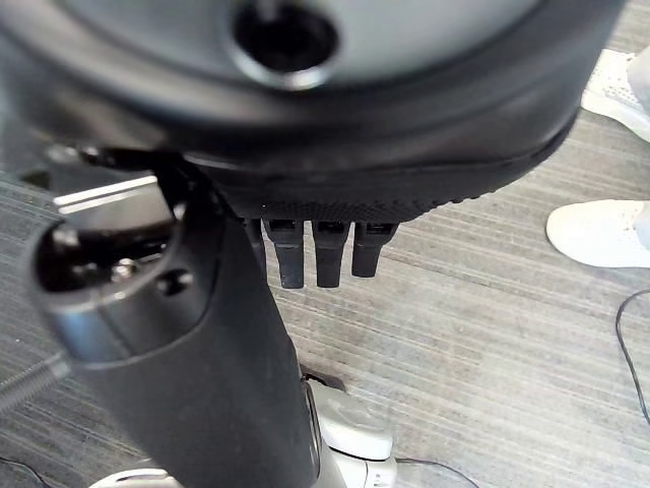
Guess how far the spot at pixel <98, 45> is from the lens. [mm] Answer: ~37 mm.
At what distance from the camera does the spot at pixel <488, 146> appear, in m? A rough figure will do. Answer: ~0.06 m.
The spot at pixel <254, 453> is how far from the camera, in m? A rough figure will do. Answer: ~0.08 m.
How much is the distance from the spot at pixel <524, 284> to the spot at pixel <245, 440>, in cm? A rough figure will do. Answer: ~70 cm.
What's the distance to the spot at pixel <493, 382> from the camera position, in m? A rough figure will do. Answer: ~0.61 m.
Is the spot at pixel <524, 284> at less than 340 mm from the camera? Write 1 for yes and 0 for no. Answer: 0
